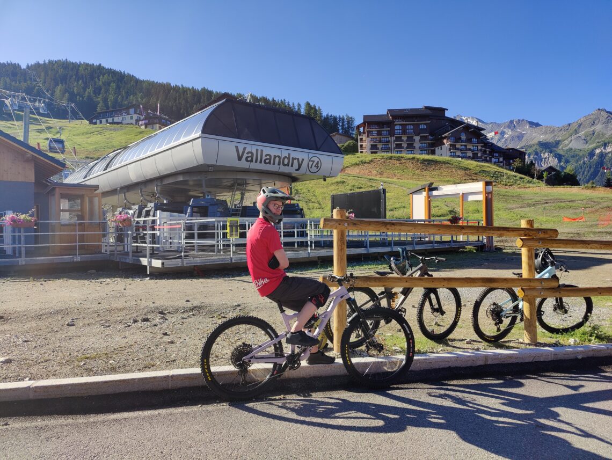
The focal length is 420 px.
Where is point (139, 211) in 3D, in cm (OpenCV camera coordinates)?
(-875, -99, 2189)

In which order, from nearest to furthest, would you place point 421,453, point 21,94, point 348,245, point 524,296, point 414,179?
point 421,453
point 524,296
point 348,245
point 21,94
point 414,179

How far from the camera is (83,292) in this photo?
30.0ft

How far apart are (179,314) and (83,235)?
13.7 meters

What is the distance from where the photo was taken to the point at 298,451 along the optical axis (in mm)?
2797

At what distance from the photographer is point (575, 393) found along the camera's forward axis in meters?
3.78

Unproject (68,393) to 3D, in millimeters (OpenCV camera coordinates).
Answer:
(-2079, 1428, 3637)

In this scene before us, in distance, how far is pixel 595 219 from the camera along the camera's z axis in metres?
29.9

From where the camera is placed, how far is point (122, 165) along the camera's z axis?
24.7 meters

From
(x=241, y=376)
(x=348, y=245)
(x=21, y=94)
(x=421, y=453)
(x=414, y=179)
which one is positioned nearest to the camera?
(x=421, y=453)

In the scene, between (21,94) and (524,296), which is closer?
(524,296)

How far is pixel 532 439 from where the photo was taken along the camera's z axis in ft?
9.65

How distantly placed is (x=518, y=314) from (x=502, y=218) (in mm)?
30080

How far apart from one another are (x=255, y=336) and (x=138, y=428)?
1149 millimetres

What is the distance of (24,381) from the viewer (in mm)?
3697

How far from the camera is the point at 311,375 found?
407 centimetres

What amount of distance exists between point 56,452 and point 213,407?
3.79 feet

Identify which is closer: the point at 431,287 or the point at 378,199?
the point at 431,287

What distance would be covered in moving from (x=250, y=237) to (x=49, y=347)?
3191 mm

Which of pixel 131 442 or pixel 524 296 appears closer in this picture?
pixel 131 442

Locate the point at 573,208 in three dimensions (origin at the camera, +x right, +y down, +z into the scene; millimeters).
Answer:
(22412, -1802, 34875)

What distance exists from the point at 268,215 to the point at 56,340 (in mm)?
3611

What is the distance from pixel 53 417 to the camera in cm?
337
